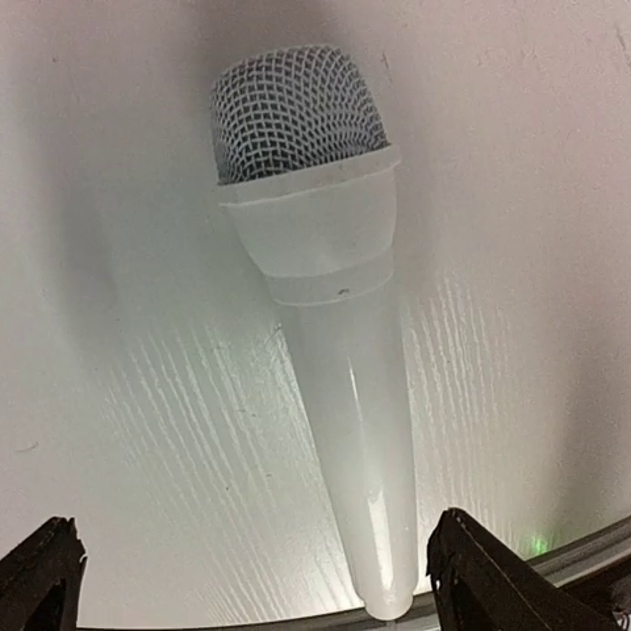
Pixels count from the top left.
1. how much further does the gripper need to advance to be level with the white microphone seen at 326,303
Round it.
That'd be 0.04m.
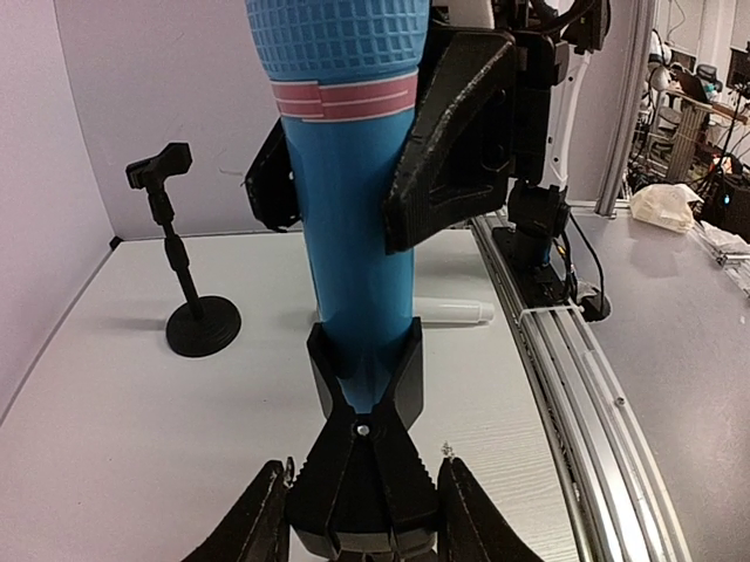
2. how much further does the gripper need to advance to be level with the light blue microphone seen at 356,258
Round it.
That'd be 0.03m.
